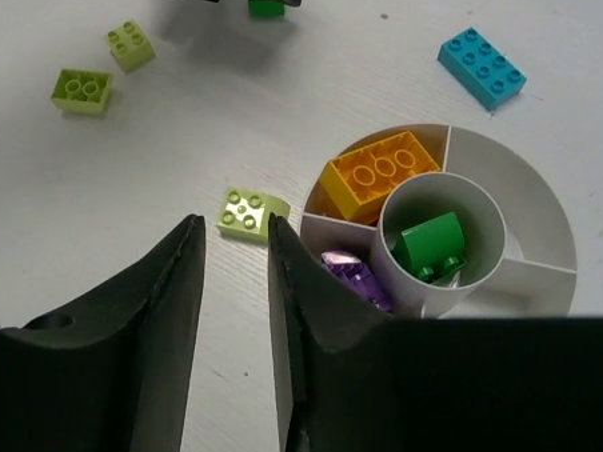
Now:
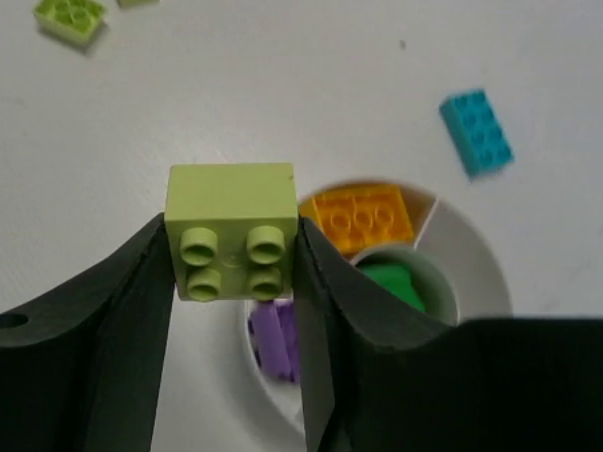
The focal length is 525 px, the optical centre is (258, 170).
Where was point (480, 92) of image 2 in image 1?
[471, 31]
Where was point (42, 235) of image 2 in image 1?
hidden
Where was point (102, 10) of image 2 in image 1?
[107, 78]
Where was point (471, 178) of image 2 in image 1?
[491, 111]
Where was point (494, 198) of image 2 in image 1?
[520, 122]
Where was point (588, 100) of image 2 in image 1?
[582, 3]
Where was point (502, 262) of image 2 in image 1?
[549, 178]
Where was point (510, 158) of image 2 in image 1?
[521, 78]
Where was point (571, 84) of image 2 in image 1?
out of view
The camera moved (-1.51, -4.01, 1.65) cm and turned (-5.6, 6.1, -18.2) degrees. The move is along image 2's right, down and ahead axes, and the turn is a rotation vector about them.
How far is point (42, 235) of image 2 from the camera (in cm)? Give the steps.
Match in image 1: hidden, so can't triangulate
Depth ≈ 36.4 cm
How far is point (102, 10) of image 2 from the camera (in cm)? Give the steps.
Match in image 1: (107, 78)
Lens distortion: small
With the camera's turn undone = (107, 78) rotated by (5.6, -6.1, 18.2) degrees = (88, -34)
Disparity in y = -34 − 10 = -44 px
Pixels from centre = -34 − 170 = -204 px
Depth = (focal length × move down − pixels from centre × move ahead) ÷ disparity = (525 × (-4.01) − (-204) × 1.65) ÷ (-44) = (-2105.25 − (-336.6)) ÷ (-44) = -1768.65 ÷ (-44) = 40.2 cm
